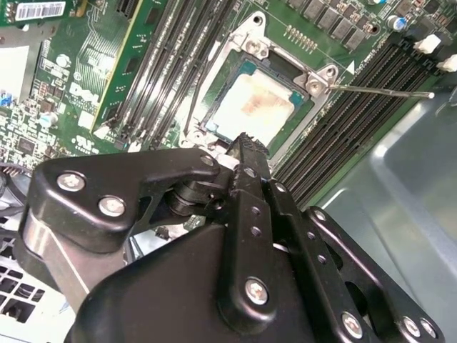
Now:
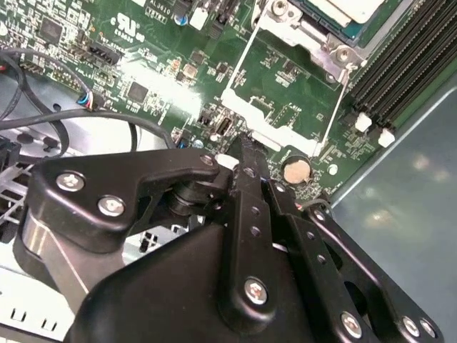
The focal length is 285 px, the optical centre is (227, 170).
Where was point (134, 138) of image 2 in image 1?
hidden
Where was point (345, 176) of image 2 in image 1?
hidden
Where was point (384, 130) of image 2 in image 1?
hidden
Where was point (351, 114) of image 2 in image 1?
hidden
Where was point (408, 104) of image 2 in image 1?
[312, 197]
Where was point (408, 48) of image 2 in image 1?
[306, 160]
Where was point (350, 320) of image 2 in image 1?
on the gripper
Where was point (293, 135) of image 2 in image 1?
hidden
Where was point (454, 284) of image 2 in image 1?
hidden
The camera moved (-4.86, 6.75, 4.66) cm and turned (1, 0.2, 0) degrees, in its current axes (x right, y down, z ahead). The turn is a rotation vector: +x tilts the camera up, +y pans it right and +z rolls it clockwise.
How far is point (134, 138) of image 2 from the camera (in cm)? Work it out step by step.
Same point in image 1: hidden, so can't triangulate
Depth ≈ 20.4 cm
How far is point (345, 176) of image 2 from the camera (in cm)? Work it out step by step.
Same point in image 1: hidden, so can't triangulate
Depth ≈ 21.4 cm
